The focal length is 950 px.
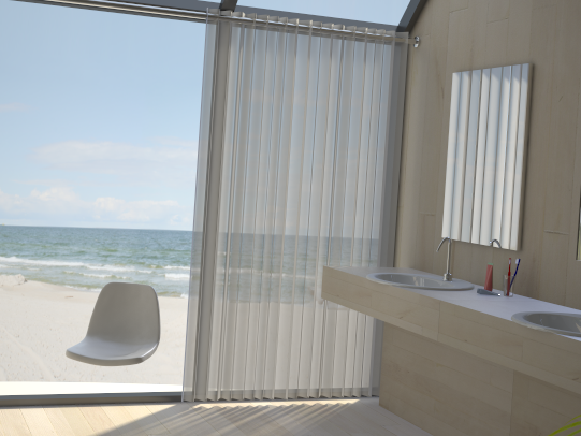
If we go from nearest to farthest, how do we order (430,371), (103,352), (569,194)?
(569,194)
(103,352)
(430,371)

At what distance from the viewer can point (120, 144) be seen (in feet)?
49.2

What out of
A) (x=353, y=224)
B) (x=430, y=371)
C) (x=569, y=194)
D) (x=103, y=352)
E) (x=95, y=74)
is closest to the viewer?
(x=569, y=194)

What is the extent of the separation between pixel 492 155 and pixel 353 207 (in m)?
0.94

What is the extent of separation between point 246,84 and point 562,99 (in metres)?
1.67

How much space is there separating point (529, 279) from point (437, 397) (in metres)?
0.84

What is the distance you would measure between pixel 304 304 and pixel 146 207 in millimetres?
10135

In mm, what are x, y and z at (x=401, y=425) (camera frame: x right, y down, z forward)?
(569, 1071, 4996)

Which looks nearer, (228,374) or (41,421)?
(41,421)

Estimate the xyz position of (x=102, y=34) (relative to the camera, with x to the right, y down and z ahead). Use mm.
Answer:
(-2972, -2893, 14813)

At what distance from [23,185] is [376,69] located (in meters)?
10.4

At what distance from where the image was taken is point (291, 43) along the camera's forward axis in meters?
5.13

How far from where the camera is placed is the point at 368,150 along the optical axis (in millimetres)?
5382

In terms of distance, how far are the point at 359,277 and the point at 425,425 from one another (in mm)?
842

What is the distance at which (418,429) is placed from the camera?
16.3 ft

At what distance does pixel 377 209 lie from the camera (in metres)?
5.40

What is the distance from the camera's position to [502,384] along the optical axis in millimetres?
4336

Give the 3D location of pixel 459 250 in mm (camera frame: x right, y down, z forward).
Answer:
(865, 166, 4938)

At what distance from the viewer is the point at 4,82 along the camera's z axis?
14447 mm

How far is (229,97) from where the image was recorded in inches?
198

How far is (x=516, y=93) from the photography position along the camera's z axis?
4492mm

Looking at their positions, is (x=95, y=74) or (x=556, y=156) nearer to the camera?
(x=556, y=156)

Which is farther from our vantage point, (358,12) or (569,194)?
(358,12)
